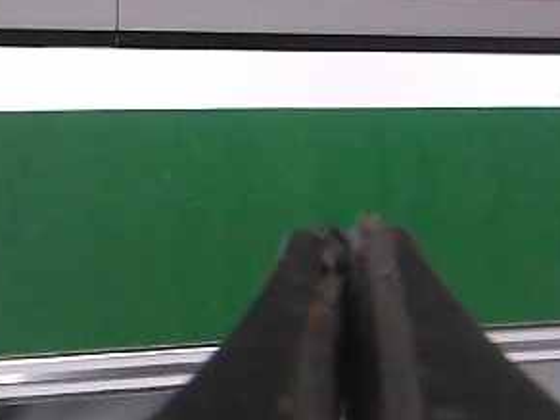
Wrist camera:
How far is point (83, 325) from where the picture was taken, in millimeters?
378 millimeters
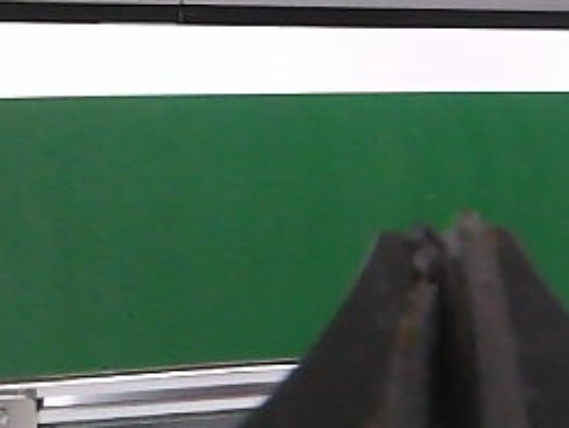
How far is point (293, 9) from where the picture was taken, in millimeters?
658 millimeters
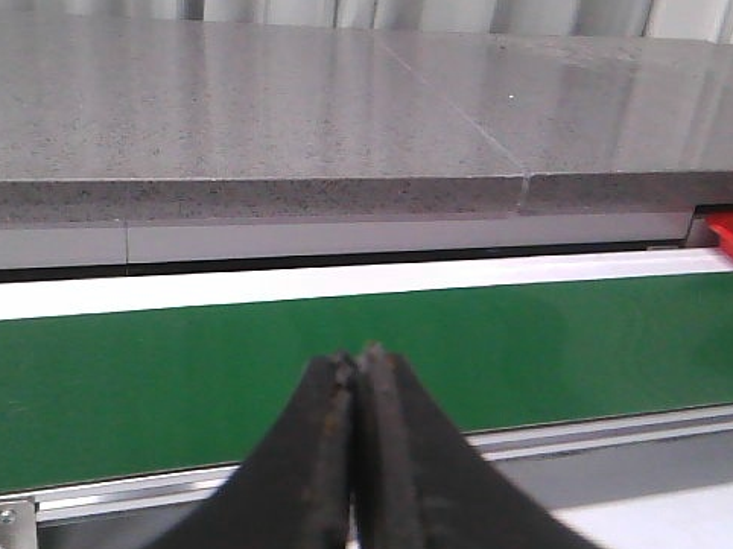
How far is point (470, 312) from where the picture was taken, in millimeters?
538 millimeters
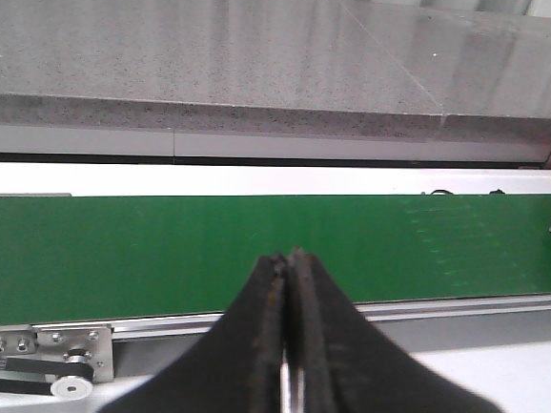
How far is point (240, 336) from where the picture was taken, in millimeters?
80 millimeters
